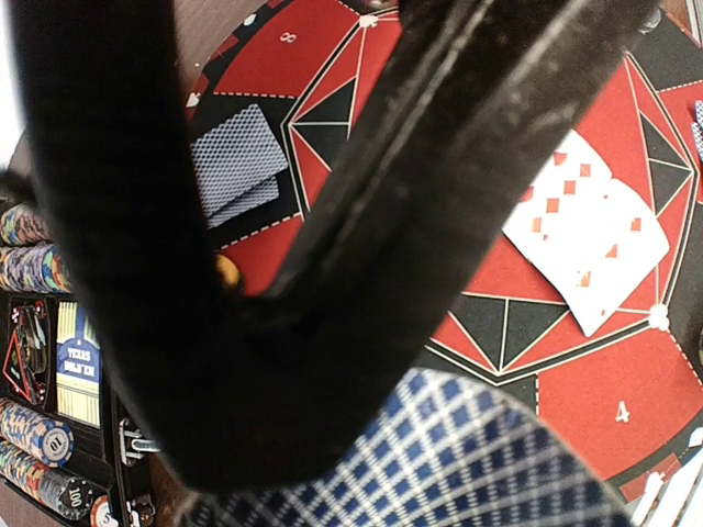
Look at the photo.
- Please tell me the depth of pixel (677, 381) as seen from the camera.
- 16.4 cm
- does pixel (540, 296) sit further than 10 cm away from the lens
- Yes
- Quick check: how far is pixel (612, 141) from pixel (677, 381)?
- 15.9 cm
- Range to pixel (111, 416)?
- 19.1 cm
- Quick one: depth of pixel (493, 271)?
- 19.6 cm
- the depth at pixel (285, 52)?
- 24.7 cm
